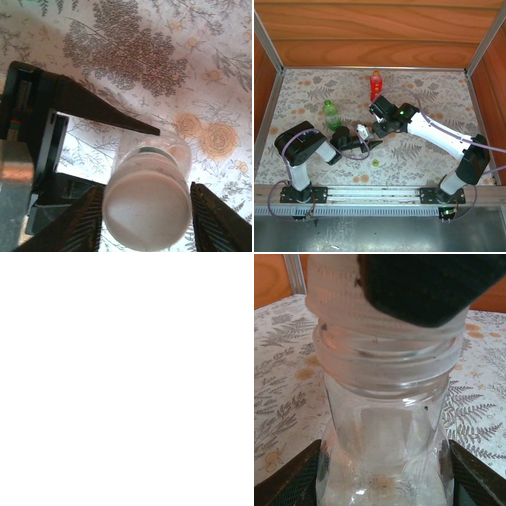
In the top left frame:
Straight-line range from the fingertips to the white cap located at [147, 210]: 0.010 meters.
